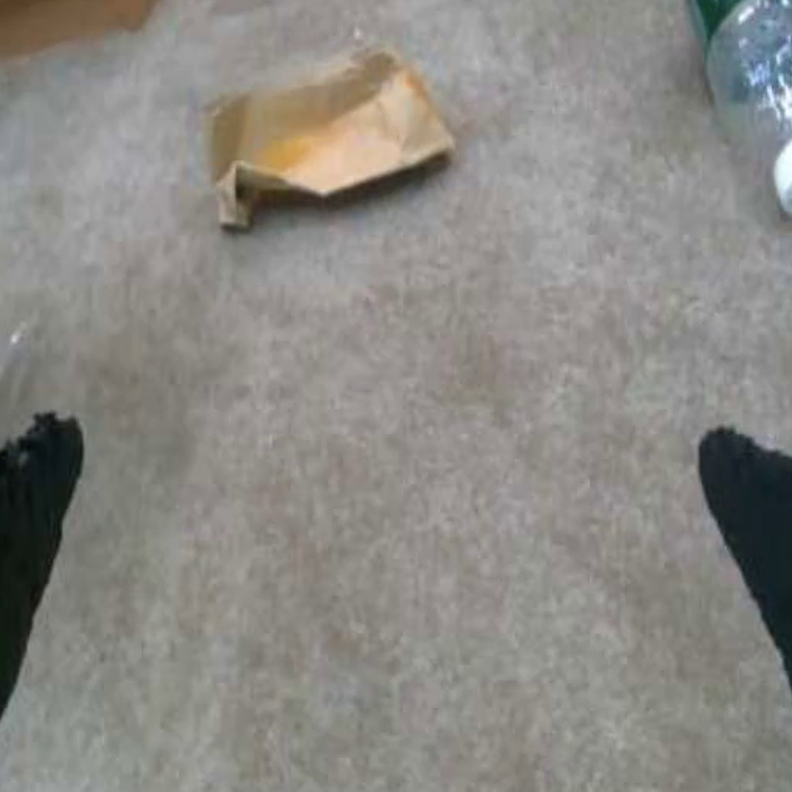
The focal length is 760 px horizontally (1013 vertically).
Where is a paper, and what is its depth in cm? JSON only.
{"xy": [361, 122], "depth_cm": 52.4}
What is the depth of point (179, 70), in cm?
73.8
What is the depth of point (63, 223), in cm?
67.2
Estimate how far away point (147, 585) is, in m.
0.443
